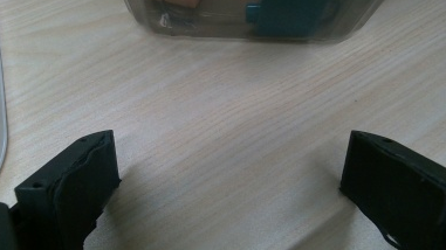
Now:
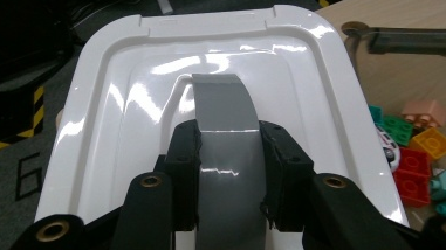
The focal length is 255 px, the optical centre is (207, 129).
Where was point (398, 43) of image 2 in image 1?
out of view
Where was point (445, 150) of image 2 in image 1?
out of view
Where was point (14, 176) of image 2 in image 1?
out of view
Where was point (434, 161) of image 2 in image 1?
out of view
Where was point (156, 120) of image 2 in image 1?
out of view
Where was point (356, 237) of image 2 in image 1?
on the gripper
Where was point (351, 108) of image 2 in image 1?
out of view
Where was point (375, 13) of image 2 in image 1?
out of view
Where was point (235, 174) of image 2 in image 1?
out of view
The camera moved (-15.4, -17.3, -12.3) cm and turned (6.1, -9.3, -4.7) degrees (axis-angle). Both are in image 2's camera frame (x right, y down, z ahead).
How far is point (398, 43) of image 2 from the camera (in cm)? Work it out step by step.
In image 1: out of view, so can't triangulate
Estimated depth ≈ 27.2 cm
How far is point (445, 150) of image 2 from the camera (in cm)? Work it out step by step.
In image 1: out of view, so can't triangulate
Estimated depth ≈ 29.1 cm
